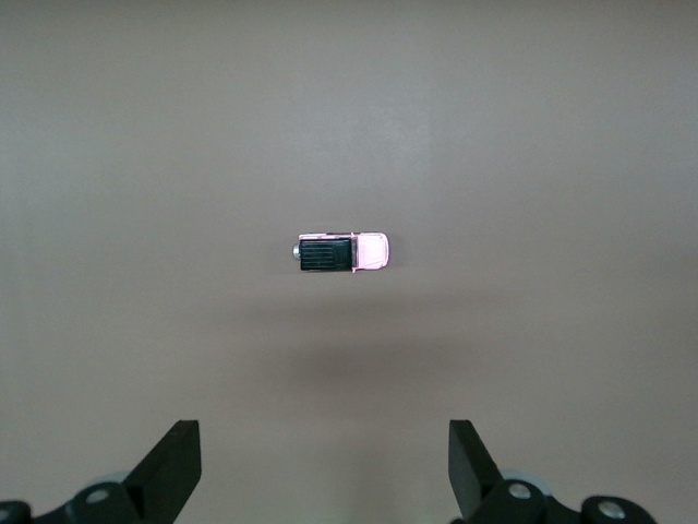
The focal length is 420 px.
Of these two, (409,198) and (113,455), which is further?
(113,455)

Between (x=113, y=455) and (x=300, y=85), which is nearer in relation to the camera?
(x=300, y=85)

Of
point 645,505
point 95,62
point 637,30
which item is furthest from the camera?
point 645,505

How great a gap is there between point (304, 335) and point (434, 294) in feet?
0.669

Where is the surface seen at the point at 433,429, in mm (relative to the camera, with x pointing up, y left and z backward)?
(-252, -126, -653)

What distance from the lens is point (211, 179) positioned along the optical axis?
611mm

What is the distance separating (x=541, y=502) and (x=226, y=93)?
61.7 centimetres

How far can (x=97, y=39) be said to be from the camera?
0.588 m

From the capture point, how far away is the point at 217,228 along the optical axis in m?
0.621

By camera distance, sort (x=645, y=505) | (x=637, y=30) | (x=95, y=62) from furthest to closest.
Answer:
(x=645, y=505) > (x=95, y=62) > (x=637, y=30)

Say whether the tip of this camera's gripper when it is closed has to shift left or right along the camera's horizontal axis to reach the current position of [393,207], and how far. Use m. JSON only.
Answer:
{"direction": "right", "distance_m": 0.069}

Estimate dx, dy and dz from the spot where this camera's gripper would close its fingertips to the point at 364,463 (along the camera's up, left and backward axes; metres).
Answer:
(-0.249, -0.030, -0.503)

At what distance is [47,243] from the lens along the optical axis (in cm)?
63.6

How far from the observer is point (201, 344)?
2.131ft

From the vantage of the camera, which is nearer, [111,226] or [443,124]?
[443,124]

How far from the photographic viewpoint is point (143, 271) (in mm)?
636

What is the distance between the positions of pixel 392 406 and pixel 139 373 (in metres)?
0.400

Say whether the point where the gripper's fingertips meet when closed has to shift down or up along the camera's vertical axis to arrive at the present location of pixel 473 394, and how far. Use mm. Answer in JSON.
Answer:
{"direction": "down", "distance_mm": 132}

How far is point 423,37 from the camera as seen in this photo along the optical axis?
0.569 meters

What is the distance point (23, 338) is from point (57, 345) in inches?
2.16

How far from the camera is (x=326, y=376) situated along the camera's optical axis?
0.648 meters

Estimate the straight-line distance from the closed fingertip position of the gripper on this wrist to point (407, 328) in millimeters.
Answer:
477

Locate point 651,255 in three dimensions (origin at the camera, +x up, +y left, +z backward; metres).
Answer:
(0.015, -0.428, -0.600)

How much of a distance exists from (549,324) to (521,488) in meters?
0.575

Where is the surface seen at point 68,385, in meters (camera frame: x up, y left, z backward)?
(-0.190, 0.454, -0.669)

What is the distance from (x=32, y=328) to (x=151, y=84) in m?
0.420

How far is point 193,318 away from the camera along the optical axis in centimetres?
64.4
